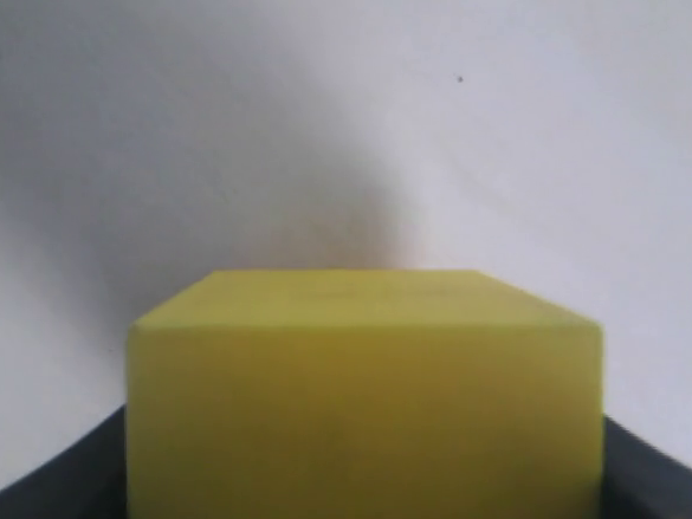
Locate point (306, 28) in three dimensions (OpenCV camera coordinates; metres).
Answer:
(-0.009, -0.056, 0.140)

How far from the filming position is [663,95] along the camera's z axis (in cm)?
14.7

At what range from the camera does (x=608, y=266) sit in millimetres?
152

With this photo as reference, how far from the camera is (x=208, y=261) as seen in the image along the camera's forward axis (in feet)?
0.482

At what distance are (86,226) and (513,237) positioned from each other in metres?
0.107

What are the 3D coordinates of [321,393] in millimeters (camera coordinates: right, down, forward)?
(-3, 16, 71)

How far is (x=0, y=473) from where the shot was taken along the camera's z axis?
153 mm

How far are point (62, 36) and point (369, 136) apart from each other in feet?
0.252

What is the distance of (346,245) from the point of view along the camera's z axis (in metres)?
0.148

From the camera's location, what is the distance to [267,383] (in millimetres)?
71

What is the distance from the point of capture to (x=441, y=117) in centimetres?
14.5

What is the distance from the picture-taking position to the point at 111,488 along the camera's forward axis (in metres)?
0.073

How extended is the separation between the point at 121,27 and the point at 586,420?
0.423 ft

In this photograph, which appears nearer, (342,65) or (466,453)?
(466,453)

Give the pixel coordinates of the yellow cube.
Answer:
(363, 406)

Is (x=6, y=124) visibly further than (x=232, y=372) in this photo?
Yes

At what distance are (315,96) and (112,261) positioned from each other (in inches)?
2.56
